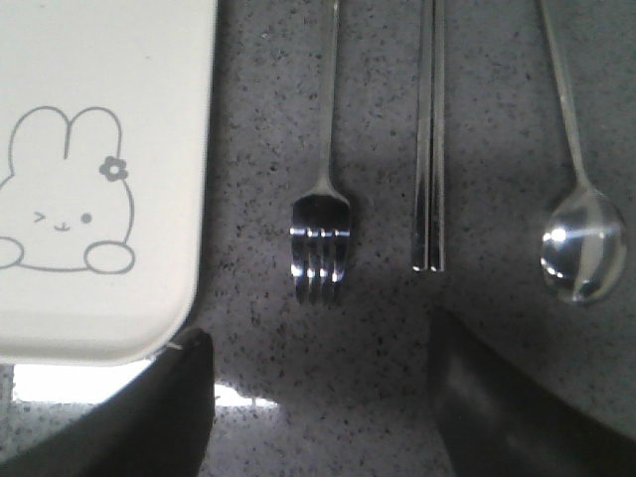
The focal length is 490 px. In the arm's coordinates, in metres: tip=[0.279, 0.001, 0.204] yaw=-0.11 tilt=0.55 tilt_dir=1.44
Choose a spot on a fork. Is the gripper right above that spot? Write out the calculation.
Fork: pixel (321, 214)
Going straight down, the gripper lands at: (323, 344)
Offset right in the image ~ 0.000 m
Offset up in the image ~ 0.052 m
Image right, in the arm's axes = (cos(yaw), sin(yaw)) = (cos(-0.11), sin(-0.11)) = (0.994, -0.110)
Image up, in the arm's axes = (-sin(yaw), cos(yaw)) = (0.110, 0.994)
Move = offset right * image right + offset up * image up = 0.000 * (0.994, -0.110) + 0.052 * (0.110, 0.994) = (0.006, 0.052) m
Target = tip + move = (0.279, 0.001) + (0.006, 0.052) = (0.285, 0.053) m
Distance to move = sqrt(0.006**2 + 0.052**2) = 0.052 m
Lined up (within 0.02 m)? 0.052 >= 0.02, so no
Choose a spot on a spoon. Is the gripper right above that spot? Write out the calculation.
Spoon: pixel (583, 248)
Going straight down, the gripper lands at: (323, 344)
Offset right in the image ~ 0.112 m
Offset up in the image ~ 0.037 m
Image right, in the arm's axes = (cos(yaw), sin(yaw)) = (cos(-0.11), sin(-0.11)) = (0.994, -0.110)
Image up, in the arm's axes = (-sin(yaw), cos(yaw)) = (0.110, 0.994)
Move = offset right * image right + offset up * image up = 0.112 * (0.994, -0.110) + 0.037 * (0.110, 0.994) = (0.115, 0.024) m
Target = tip + move = (0.279, 0.001) + (0.115, 0.024) = (0.394, 0.025) m
Distance to move = sqrt(0.115**2 + 0.024**2) = 0.117 m
Lined up (within 0.02 m)? 0.117 >= 0.02, so no
